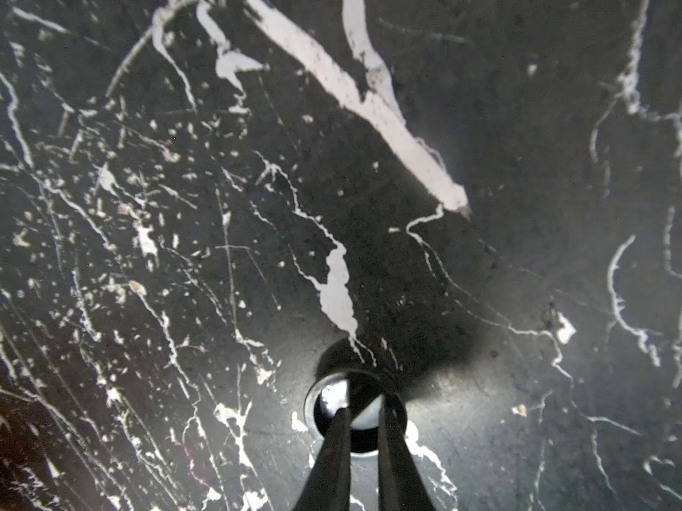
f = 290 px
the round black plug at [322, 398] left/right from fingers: left by 16 millimetres
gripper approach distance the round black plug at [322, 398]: 10 millimetres
